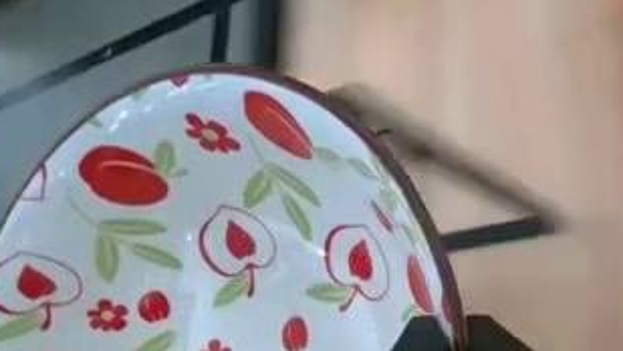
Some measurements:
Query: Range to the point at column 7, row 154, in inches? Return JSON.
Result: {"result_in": 106.2}
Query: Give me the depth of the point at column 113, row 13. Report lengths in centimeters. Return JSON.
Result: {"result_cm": 248.2}
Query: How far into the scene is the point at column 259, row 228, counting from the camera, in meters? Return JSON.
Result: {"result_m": 0.151}
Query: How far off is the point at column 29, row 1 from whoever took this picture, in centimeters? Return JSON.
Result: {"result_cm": 295.6}
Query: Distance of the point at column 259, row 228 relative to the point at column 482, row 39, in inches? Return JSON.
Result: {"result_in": 11.3}
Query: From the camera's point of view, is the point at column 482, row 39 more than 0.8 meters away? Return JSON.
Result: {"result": false}
